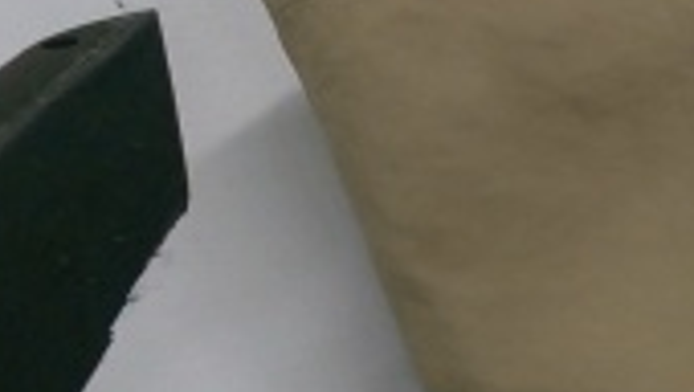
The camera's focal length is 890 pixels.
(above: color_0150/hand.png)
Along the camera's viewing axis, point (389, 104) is 164mm out.
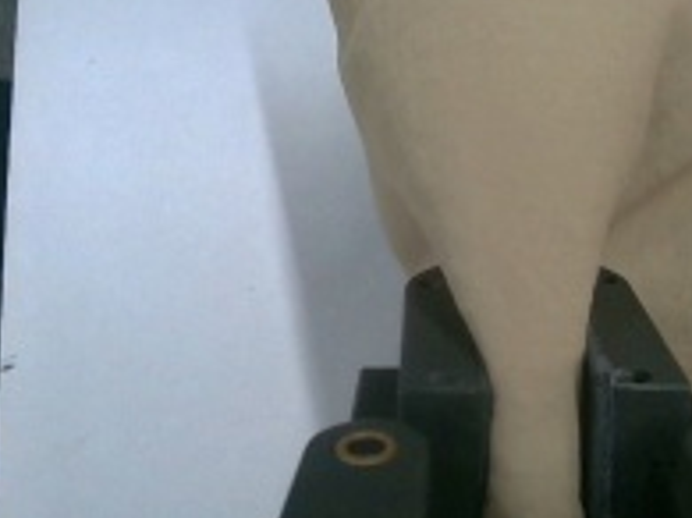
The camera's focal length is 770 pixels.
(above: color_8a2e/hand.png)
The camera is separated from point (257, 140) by 189mm.
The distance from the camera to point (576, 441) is 81mm.
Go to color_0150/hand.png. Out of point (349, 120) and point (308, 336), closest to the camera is point (349, 120).
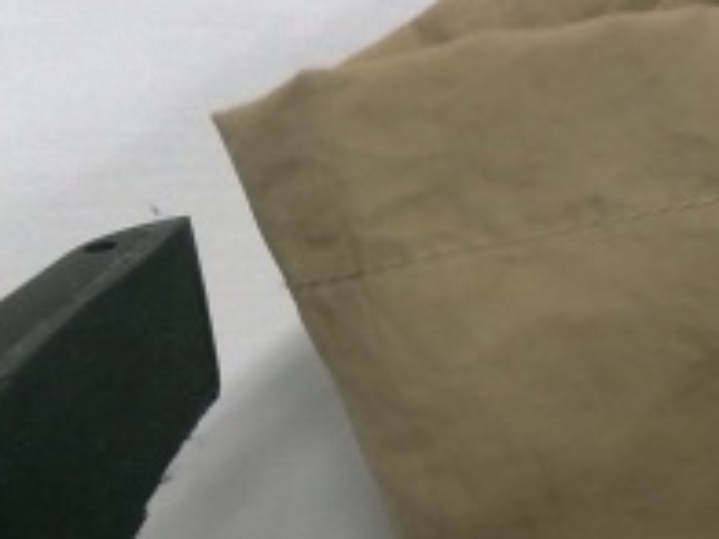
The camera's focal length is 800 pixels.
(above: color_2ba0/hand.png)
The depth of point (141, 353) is 87mm.
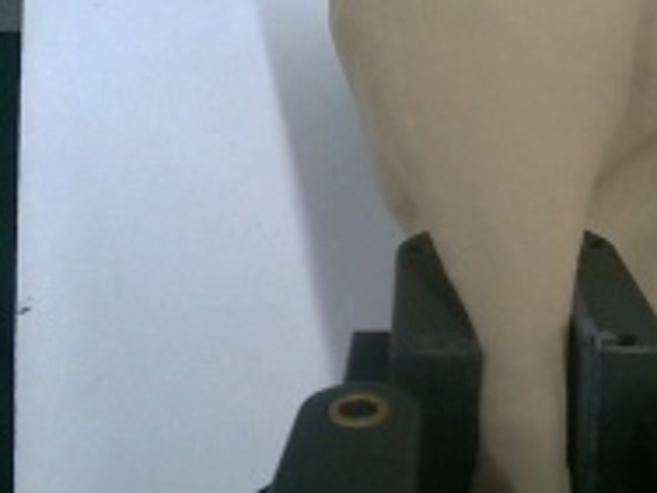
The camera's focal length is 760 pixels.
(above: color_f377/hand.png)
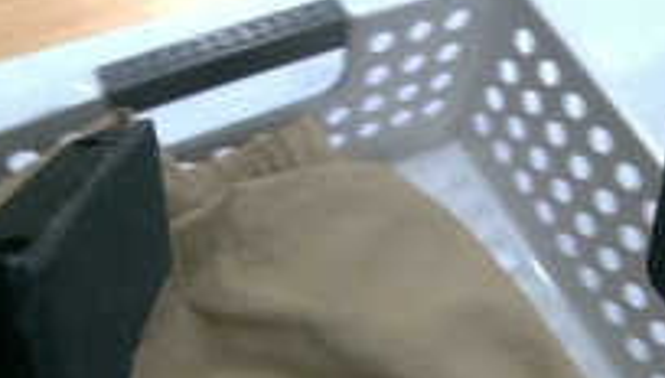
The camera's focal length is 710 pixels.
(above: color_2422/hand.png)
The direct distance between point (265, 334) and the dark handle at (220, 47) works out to 86mm.
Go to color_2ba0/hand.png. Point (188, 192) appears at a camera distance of 148mm.
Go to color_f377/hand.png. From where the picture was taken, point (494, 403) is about 80mm away.
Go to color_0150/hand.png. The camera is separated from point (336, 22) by 165mm.
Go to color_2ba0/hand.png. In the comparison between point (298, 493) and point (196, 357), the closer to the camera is point (196, 357).
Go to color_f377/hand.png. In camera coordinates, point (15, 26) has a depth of 1149mm.
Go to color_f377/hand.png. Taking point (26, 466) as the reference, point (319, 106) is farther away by 25mm.
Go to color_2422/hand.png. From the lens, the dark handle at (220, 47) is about 213mm away.
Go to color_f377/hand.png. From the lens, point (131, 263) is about 170mm away.
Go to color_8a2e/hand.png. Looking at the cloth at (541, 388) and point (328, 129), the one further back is point (328, 129).
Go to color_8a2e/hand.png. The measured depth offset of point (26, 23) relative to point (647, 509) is 141mm.
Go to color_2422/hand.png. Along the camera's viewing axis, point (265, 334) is 187mm out.
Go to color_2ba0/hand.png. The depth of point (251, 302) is 141mm.
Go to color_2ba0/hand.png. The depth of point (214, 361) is 103mm.
